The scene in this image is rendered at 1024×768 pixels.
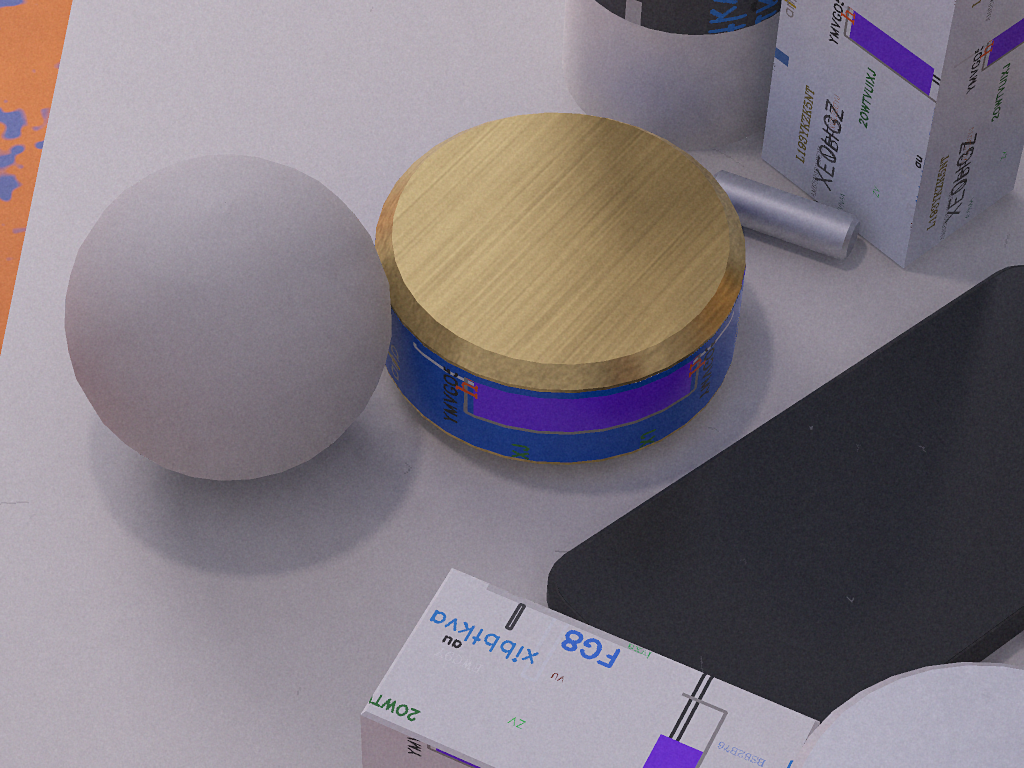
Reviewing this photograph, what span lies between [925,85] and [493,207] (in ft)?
0.334

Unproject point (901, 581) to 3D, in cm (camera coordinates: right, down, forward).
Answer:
(8.5, 4.3, 61.5)

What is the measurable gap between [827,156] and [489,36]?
102 millimetres

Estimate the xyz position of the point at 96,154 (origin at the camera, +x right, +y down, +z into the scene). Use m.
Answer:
(-0.103, -0.057, 0.702)

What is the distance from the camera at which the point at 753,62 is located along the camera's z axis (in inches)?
27.14

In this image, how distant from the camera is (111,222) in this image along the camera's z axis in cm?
60.4

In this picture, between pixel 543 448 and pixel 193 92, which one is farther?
pixel 193 92

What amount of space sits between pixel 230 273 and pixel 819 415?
14.4 centimetres

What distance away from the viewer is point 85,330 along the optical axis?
60.1 centimetres

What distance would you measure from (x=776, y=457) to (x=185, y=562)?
0.135 metres

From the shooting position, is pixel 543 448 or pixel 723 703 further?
pixel 543 448

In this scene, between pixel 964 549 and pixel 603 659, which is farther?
pixel 964 549

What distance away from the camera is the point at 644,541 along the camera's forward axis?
62.1 centimetres

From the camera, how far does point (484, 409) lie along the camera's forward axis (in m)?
0.629

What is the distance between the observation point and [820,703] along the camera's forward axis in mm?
595

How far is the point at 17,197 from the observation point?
2.272ft

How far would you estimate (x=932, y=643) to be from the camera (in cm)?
60.5
